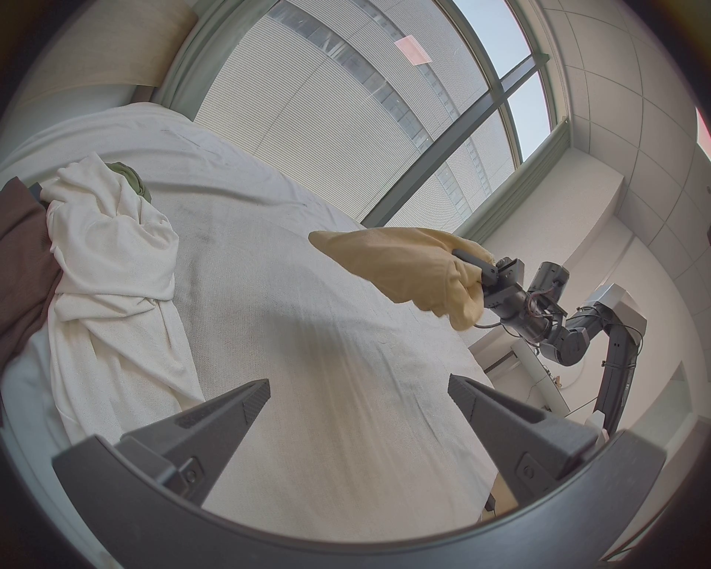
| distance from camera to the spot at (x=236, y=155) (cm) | 62.3 |
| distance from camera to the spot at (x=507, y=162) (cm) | 137.4 |
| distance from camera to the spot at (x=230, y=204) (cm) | 37.4 |
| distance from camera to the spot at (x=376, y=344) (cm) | 40.5 |
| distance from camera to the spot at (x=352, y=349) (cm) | 34.3 |
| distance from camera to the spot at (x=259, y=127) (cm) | 78.5 |
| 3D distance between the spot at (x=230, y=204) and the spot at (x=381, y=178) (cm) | 117.5 |
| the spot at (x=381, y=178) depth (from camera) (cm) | 127.4 |
